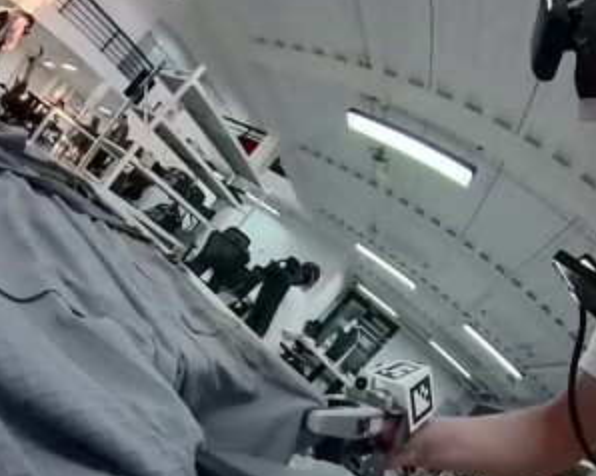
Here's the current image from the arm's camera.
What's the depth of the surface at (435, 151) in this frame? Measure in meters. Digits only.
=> 2.497
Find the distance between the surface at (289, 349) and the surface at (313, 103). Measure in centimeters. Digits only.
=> 283.6
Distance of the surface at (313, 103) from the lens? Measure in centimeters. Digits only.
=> 366.6
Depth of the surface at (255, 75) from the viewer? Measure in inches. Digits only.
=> 141.7
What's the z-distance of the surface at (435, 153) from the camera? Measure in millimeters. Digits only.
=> 2512
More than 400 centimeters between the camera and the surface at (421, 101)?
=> no
